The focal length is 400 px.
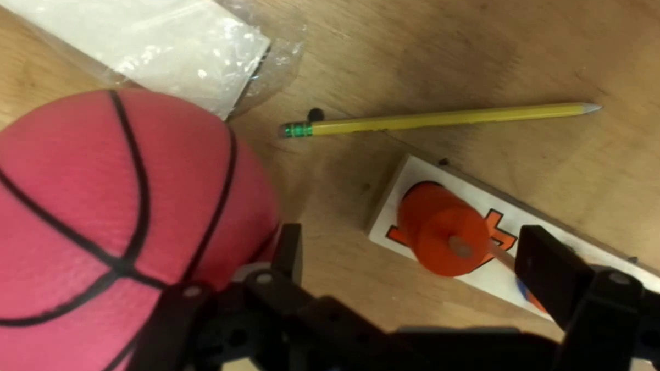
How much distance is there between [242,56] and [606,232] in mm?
241

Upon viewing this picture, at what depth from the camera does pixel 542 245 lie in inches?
5.64

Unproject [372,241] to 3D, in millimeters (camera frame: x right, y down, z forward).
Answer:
(25, 34, 242)

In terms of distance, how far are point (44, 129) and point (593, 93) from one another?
0.265 m

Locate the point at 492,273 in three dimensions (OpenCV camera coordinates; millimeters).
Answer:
(97, 53, 241)

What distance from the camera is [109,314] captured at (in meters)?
0.117

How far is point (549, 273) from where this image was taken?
0.138 m

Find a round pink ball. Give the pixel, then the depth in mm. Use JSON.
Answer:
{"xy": [103, 220], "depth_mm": 121}

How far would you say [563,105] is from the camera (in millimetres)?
225

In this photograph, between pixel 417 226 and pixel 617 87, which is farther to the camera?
pixel 617 87

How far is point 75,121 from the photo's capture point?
133 mm

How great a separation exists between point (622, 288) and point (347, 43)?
16.3 centimetres

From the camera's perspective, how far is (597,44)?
22.3 centimetres

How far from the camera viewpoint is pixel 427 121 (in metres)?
0.220

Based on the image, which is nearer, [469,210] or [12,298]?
[12,298]

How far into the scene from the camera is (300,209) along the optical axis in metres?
0.234

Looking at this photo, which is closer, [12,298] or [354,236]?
[12,298]

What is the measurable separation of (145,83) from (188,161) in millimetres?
73
